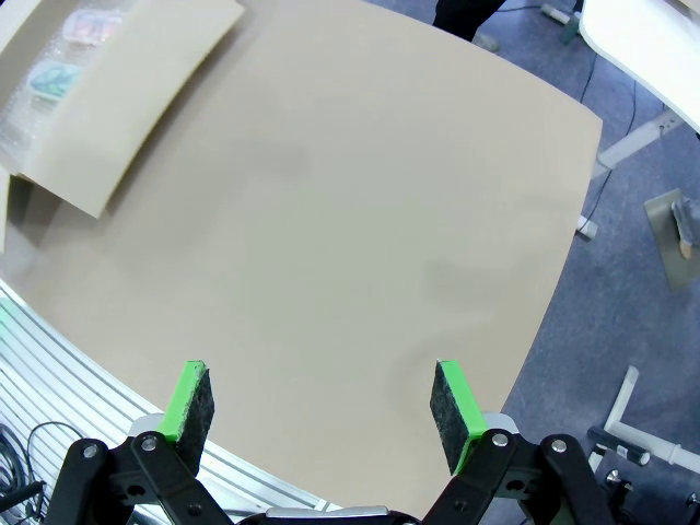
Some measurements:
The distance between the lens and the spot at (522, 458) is 3.5in.
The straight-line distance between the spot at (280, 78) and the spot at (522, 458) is 19.1in.
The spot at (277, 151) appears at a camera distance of 17.5in.
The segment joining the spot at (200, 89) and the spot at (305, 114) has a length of 5.9in.
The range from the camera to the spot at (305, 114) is 17.7in.
